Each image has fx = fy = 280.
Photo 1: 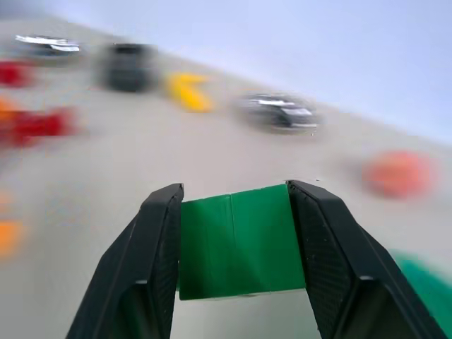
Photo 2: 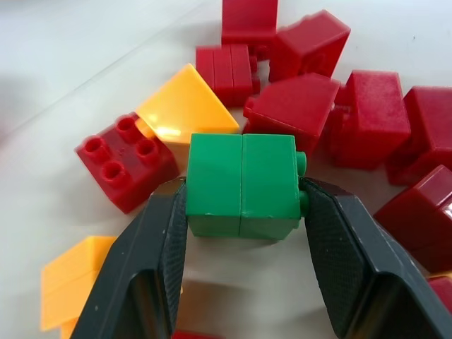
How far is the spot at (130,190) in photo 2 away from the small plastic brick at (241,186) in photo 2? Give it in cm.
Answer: 4.5
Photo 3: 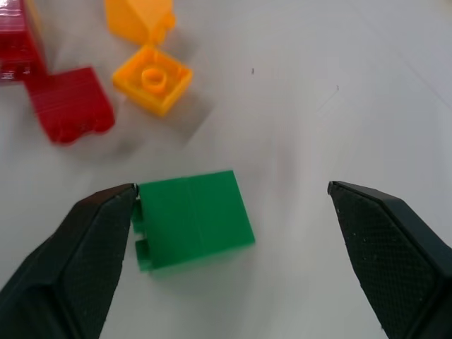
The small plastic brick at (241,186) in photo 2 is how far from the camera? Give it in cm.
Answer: 9.6
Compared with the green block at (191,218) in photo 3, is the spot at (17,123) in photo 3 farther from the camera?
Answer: Yes.
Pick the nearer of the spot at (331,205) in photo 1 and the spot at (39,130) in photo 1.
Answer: spot at (331,205) in photo 1
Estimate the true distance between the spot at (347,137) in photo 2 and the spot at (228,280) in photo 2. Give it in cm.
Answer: 7.2
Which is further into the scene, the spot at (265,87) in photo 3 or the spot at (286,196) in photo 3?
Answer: spot at (265,87) in photo 3
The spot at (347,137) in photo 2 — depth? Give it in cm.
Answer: 10.9
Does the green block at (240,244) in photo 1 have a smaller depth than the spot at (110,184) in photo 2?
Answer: Yes.
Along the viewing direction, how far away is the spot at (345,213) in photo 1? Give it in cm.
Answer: 7.1
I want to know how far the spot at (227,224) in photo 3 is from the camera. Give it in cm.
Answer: 11.1
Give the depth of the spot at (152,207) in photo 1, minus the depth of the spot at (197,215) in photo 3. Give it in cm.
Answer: -3.2
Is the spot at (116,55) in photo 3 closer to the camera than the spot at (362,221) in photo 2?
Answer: No.
